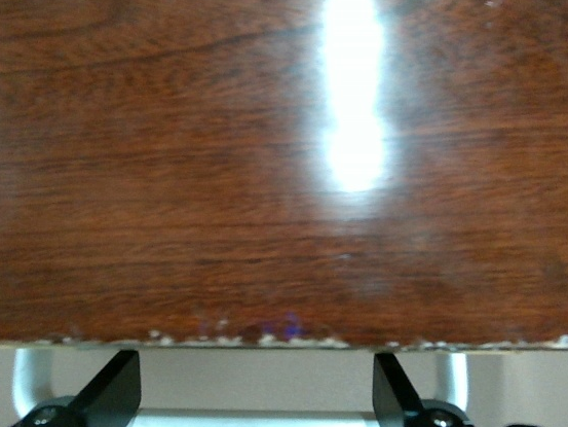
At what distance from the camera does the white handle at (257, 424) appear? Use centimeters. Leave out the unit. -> 14.2
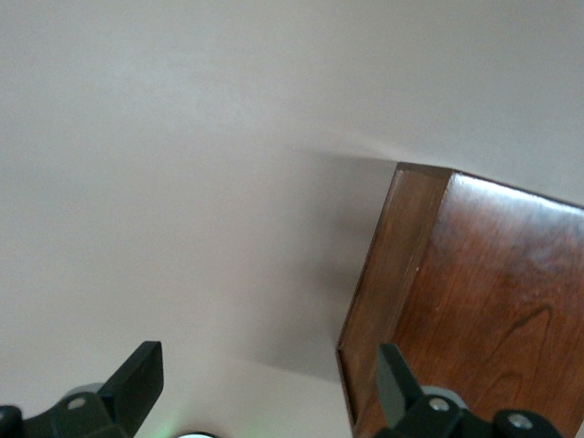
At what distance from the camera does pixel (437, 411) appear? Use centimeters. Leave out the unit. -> 10.2
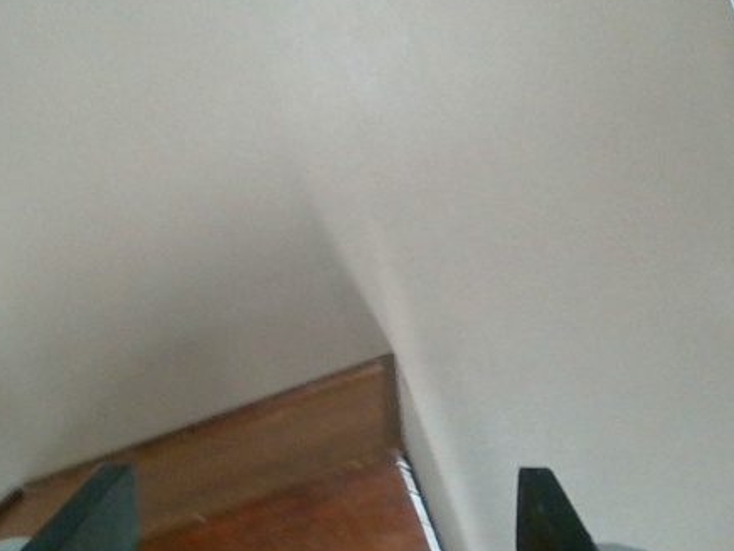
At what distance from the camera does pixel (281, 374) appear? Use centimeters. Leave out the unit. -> 55.4
